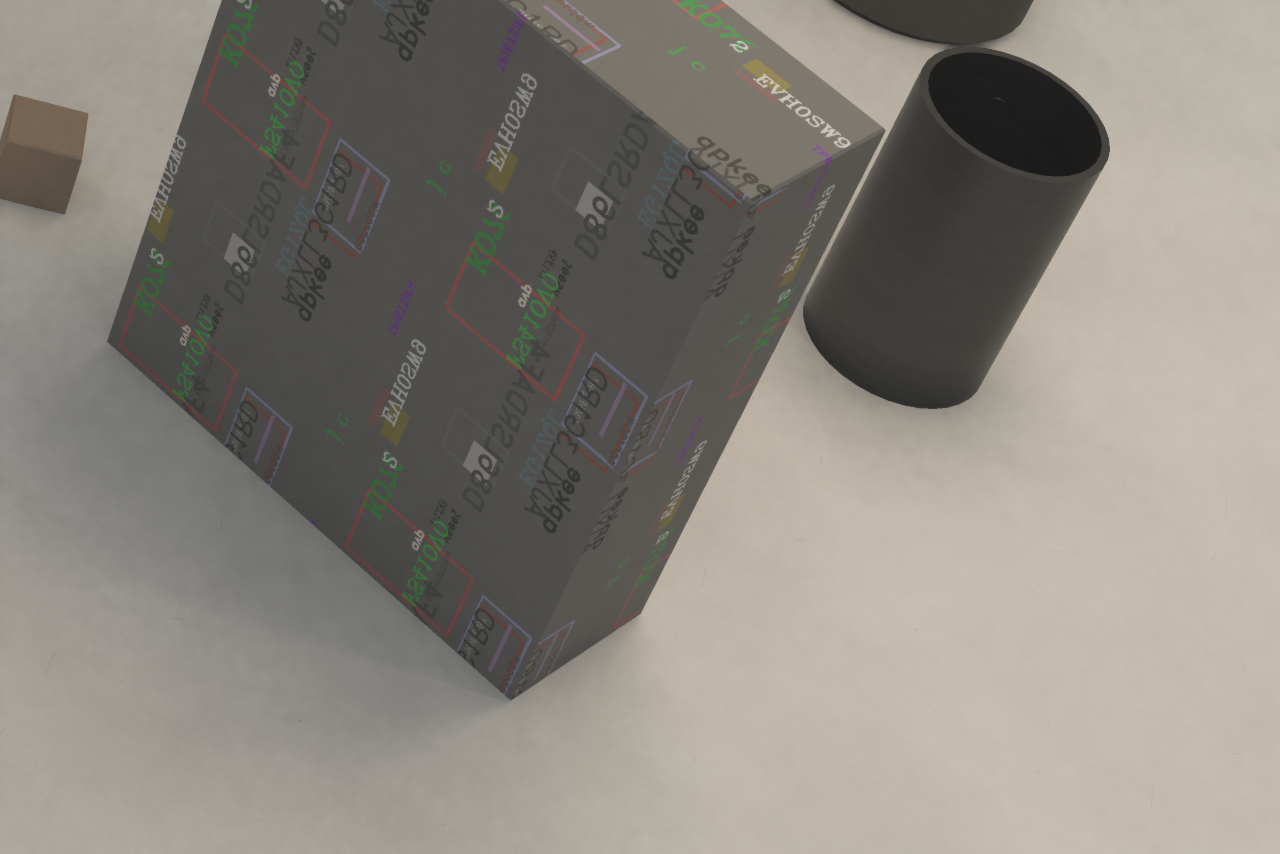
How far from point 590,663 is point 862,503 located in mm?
140

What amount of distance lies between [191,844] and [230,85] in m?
0.218

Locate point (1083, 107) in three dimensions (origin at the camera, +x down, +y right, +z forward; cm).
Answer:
(-10.7, 14.9, 115.4)

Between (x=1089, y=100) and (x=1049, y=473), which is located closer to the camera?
(x=1049, y=473)

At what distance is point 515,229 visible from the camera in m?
0.937

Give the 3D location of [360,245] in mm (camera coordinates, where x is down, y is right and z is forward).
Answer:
(-52, -79, 975)

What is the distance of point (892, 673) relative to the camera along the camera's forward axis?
3.526 ft

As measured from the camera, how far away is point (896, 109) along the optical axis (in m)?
1.307

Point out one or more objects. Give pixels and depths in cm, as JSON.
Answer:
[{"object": "box", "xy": [488, 285], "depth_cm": 95.1}, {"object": "block", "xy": [41, 153], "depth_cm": 107.7}]

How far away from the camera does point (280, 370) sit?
1.015 meters

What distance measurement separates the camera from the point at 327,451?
39.97 inches

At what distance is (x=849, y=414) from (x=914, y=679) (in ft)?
0.395

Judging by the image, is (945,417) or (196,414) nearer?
(196,414)

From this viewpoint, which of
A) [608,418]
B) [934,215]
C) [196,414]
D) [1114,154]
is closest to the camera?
[608,418]

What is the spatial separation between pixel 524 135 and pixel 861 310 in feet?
0.865

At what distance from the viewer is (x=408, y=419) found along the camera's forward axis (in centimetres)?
98.9

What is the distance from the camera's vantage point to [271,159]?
98.4cm

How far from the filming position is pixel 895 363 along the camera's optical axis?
1.164 m
